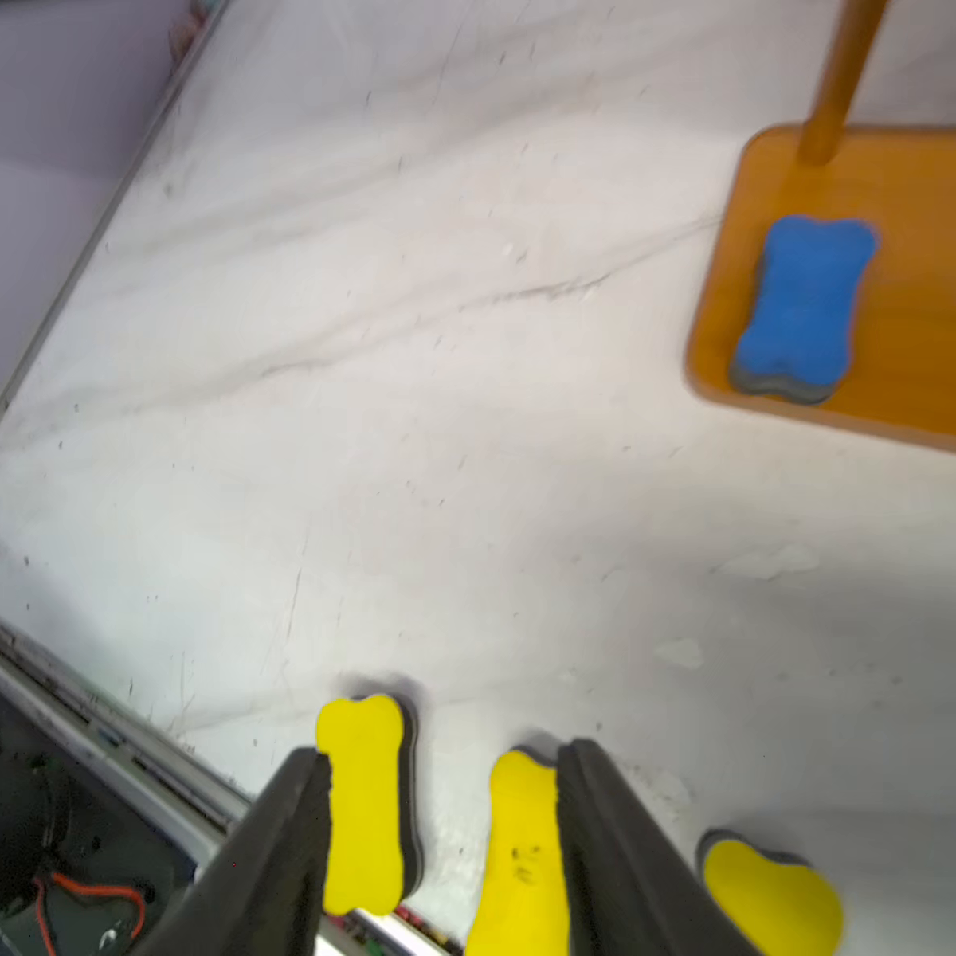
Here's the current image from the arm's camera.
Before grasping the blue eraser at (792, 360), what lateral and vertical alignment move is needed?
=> right 13.0 centimetres and up 3.2 centimetres
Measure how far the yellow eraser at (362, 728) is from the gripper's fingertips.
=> 14.3 centimetres
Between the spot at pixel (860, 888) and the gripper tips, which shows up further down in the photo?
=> the spot at pixel (860, 888)
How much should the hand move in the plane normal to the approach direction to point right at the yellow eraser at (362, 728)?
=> left 3.4 centimetres and down 10.3 centimetres
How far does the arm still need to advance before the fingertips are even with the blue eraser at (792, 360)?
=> 13.6 centimetres
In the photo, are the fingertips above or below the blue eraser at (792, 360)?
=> below
